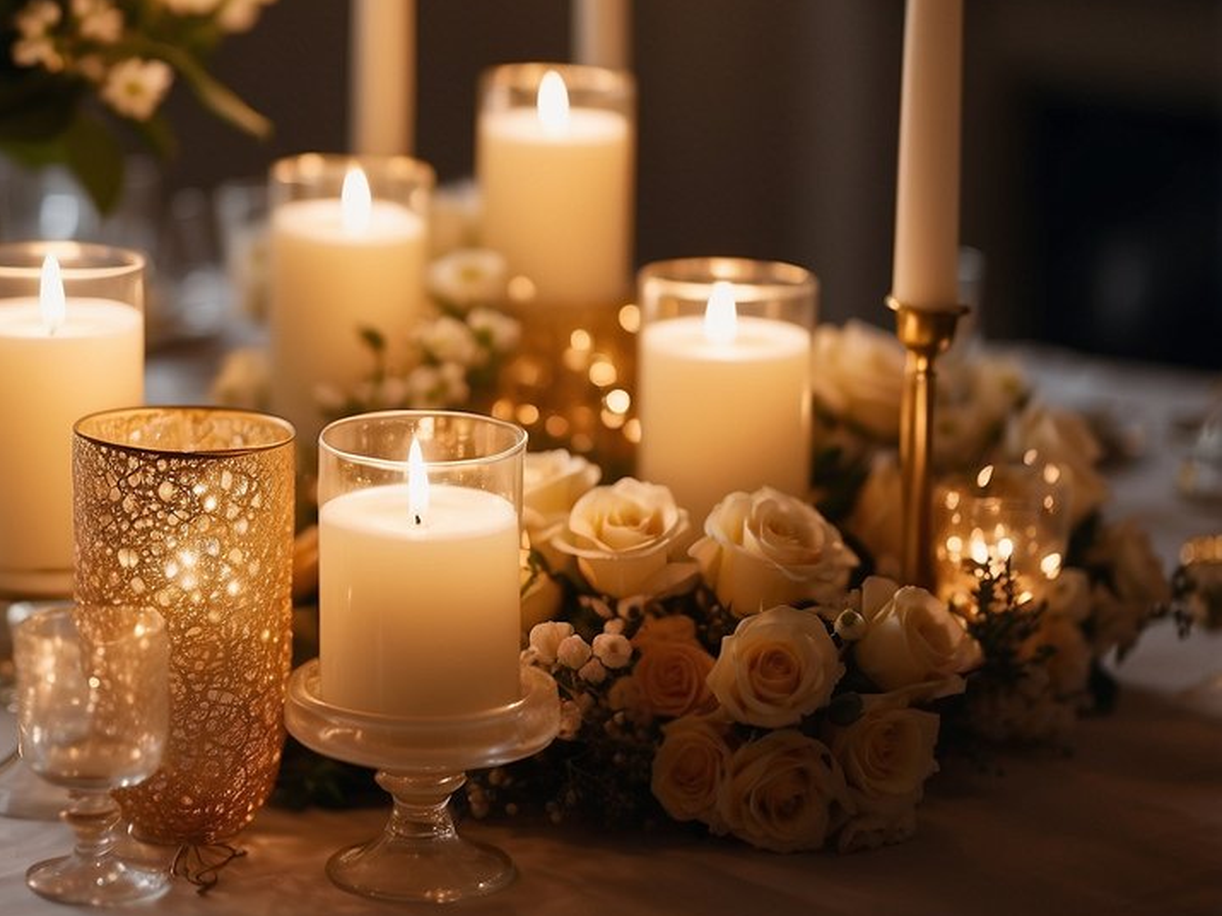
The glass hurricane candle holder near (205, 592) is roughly 8.5 centimetres across.
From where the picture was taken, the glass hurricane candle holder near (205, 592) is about 148.2 centimetres away.
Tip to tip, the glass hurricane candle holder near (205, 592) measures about 17.3 centimetres.
